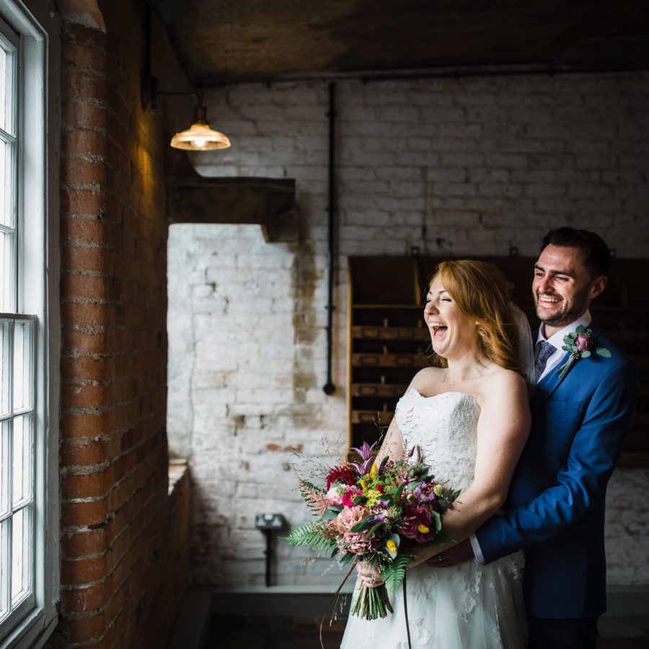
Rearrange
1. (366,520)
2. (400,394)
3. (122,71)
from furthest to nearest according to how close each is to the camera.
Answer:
(400,394), (122,71), (366,520)

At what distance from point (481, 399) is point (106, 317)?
126cm

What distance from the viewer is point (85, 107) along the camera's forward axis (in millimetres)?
2211

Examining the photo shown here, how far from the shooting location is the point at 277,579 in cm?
437

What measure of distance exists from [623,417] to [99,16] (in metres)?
2.07

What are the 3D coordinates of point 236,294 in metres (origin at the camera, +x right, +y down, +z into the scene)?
(-0.55, -0.19, 4.37)

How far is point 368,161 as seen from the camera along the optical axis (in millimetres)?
4371

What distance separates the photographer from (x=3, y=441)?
6.16ft

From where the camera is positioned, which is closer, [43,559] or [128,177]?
[43,559]

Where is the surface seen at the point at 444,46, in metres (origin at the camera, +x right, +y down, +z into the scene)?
(0.69, -1.60, 4.01)

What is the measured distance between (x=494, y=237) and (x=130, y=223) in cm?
245

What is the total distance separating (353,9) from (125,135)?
1.47 metres

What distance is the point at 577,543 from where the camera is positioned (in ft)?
7.32

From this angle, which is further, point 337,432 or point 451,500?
point 337,432

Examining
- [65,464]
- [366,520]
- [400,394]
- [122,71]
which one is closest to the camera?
[366,520]

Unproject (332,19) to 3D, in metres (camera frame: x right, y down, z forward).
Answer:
(0.04, -1.56, 3.56)

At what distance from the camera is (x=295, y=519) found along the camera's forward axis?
4367 mm

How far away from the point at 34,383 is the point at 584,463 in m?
1.66

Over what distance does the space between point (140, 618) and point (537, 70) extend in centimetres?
378

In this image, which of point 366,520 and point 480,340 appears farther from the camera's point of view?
point 480,340

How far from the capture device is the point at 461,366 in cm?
237

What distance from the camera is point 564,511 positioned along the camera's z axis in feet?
6.82

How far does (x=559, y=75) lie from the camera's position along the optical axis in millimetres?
4352
